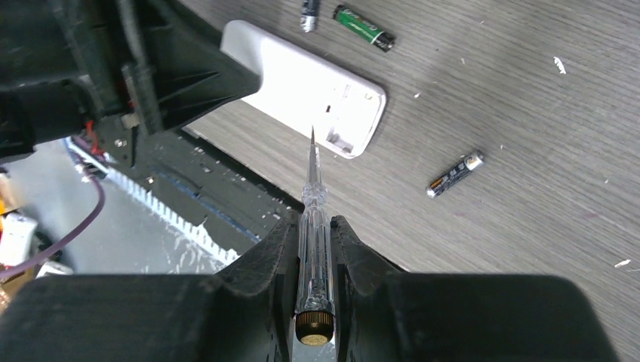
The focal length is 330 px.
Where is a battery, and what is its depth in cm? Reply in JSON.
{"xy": [472, 162], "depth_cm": 20.3}
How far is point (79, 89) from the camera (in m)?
0.37
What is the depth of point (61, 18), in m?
0.14
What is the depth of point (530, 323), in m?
0.03
